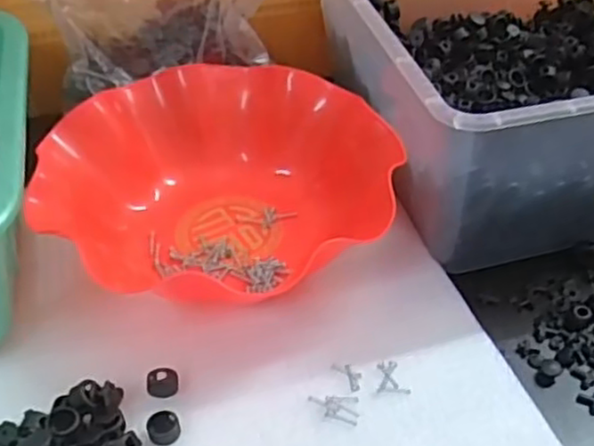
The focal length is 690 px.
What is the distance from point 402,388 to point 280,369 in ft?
0.239

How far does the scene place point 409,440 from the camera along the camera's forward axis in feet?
1.185

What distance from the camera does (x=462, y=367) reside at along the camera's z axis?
1.299 ft

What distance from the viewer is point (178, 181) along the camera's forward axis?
1.694ft

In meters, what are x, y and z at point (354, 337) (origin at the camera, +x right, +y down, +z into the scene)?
(0.036, 0.071, 0.416)

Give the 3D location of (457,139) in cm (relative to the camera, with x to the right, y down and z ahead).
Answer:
(9.2, -4.7, 39.5)

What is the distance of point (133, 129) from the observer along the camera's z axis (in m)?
0.514

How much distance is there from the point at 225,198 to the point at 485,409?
0.246m

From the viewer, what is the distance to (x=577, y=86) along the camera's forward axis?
57.1cm

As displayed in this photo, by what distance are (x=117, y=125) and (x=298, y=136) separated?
12.8cm

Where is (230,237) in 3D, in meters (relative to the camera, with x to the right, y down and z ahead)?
(-0.046, 0.011, 0.486)

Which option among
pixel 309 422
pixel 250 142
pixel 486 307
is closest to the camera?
pixel 309 422

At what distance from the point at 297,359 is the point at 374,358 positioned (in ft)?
0.151

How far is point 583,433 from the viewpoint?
371 mm

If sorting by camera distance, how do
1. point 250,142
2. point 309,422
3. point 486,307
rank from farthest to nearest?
point 250,142, point 486,307, point 309,422

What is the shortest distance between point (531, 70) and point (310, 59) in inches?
7.57

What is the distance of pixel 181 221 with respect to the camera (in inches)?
19.70

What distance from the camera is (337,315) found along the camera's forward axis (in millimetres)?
429

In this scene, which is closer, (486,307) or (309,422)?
(309,422)

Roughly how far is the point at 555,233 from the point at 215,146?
254mm

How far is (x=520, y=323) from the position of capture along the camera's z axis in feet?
1.420
